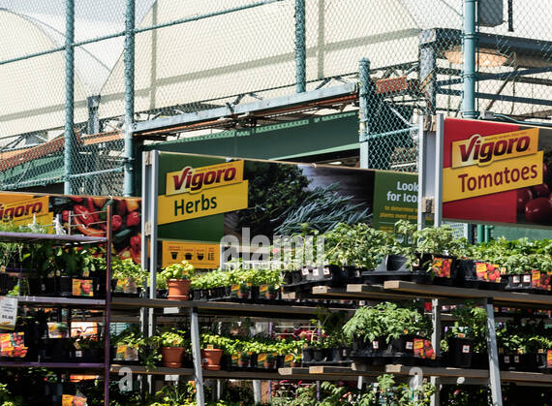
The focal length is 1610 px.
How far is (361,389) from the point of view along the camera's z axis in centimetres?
1465

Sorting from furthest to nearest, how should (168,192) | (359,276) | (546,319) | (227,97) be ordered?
(227,97) → (168,192) → (546,319) → (359,276)

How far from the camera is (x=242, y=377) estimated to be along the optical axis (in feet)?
59.2

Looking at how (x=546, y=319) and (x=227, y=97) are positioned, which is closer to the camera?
(x=546, y=319)

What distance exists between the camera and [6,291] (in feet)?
51.8

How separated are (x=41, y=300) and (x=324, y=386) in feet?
9.53

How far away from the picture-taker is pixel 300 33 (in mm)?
23799

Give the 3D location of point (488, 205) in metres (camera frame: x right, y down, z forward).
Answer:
(1.87, 0.03, 14.20)

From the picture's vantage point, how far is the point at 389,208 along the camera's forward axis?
21.9 meters

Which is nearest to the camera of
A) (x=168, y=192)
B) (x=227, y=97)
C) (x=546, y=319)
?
(x=546, y=319)

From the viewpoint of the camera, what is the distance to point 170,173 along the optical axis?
1994 cm

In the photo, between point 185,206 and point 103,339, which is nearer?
point 103,339

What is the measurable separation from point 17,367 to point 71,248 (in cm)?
134

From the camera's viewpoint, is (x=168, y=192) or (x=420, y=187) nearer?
(x=420, y=187)

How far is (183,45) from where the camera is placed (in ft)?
89.1

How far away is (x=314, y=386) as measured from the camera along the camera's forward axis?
17274 mm

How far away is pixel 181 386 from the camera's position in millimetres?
18344

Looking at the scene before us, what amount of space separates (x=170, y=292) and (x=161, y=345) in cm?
61

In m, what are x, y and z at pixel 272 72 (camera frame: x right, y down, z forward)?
(-0.05, -2.01, 25.07)

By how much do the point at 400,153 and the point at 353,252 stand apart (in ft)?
33.2

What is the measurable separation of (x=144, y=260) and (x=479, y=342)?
7.40 m

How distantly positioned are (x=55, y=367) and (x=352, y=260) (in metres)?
3.74

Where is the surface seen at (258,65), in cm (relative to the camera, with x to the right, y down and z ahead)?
(-28, -214, 2537)
